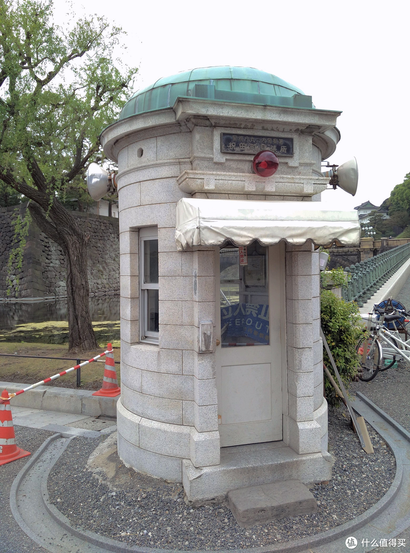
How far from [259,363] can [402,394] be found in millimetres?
4139

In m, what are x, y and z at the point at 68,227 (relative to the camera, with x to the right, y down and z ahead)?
(-4.16, -1.48, 12.19)

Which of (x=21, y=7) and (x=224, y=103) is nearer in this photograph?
(x=224, y=103)

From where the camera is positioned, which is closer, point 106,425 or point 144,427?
point 144,427

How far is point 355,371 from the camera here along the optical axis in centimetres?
650

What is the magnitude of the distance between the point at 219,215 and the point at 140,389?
245 centimetres

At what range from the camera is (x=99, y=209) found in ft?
156

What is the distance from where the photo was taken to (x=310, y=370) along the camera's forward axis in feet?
15.7

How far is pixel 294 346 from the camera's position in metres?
4.77

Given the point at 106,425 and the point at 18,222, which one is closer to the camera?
the point at 106,425

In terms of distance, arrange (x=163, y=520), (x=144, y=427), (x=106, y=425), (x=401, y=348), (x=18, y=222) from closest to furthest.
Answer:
(x=163, y=520)
(x=144, y=427)
(x=106, y=425)
(x=401, y=348)
(x=18, y=222)

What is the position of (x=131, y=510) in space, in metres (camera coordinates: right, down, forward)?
(-0.76, 2.43, 4.17)

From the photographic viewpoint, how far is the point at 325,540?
3670 millimetres

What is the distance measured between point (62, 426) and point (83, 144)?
8771 mm

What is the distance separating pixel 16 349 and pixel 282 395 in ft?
31.9

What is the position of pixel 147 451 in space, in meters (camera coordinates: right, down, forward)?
(-0.69, 2.10, 4.81)

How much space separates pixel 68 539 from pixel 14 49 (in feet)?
37.2

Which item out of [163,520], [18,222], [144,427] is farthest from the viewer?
[18,222]

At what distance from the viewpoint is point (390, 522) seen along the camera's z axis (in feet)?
12.9

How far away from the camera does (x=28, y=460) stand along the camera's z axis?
5.46 m

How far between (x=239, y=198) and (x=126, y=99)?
30.2 feet

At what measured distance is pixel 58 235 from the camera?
12422 millimetres

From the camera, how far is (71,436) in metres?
6.27
